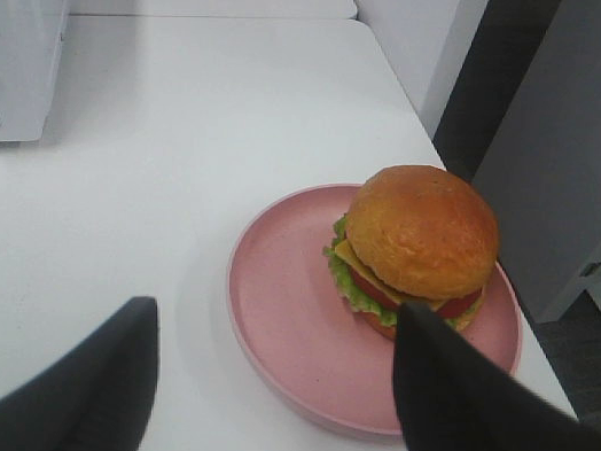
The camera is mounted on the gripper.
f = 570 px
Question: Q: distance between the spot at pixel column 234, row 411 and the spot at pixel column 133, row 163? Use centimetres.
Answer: ~21.5 cm

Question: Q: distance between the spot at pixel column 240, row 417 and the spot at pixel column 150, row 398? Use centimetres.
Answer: ~22.0 cm

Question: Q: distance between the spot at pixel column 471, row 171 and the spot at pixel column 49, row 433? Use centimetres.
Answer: ~165.7 cm

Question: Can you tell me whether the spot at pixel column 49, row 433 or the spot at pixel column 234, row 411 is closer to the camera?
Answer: the spot at pixel column 49, row 433

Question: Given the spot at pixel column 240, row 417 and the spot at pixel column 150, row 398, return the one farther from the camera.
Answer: the spot at pixel column 240, row 417

